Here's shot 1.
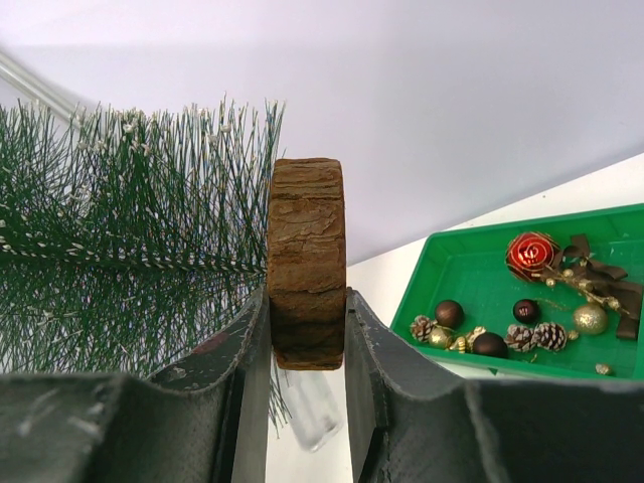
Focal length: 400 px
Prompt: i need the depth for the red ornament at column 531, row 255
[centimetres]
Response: 56.7 cm

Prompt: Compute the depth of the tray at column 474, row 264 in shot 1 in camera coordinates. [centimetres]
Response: 72.2 cm

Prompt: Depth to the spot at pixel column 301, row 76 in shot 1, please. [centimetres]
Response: 68.9 cm

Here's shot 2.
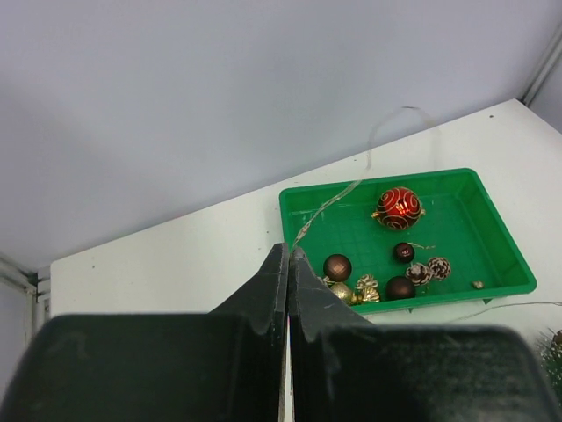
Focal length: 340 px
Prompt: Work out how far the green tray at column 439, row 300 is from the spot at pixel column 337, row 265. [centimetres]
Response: 16.0 cm

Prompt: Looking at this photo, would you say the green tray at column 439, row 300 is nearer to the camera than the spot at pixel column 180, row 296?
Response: Yes

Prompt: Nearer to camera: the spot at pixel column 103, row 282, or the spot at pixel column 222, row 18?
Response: The spot at pixel column 222, row 18

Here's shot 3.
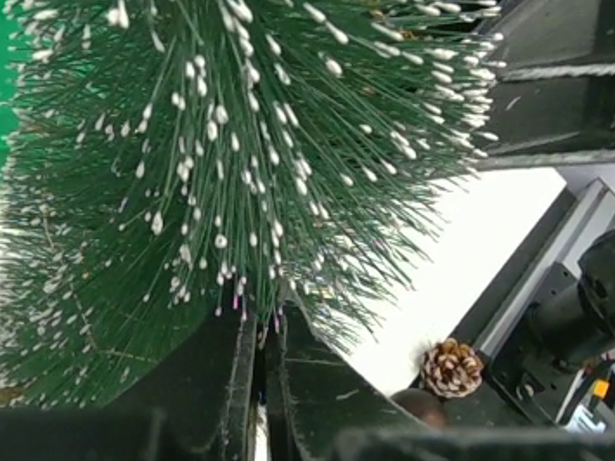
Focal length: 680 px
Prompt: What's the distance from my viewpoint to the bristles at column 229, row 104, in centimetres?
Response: 12.3 cm

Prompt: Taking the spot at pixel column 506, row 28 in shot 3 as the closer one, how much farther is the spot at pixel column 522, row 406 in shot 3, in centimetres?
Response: 40.7 cm

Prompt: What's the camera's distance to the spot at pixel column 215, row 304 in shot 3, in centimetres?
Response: 13.1 cm

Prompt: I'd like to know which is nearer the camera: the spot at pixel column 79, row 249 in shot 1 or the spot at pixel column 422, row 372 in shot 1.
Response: The spot at pixel column 422, row 372 in shot 1

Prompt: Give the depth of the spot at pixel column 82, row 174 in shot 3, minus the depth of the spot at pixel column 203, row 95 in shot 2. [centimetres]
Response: -36.7 cm

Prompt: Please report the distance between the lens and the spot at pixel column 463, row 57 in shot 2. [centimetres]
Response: 67.9 cm

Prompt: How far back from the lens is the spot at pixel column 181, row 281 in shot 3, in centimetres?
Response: 14.8 cm

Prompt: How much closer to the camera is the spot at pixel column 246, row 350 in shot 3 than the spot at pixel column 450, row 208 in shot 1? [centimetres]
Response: 71.4 cm

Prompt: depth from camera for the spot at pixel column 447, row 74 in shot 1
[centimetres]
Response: 61.6 cm

